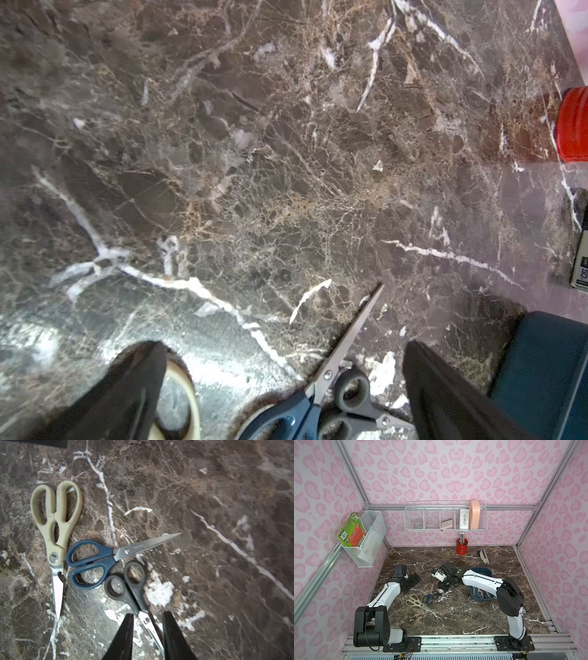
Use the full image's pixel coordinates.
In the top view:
By how much should the gripper move forward to bring its tips level with the teal storage box located at [560, 378]? Give it in centimeters. Answer: 10.5 cm.
sideways offset the teal storage box located at [560, 378] vs gripper
Give it in centimeters. Answer: 29.5 cm right.
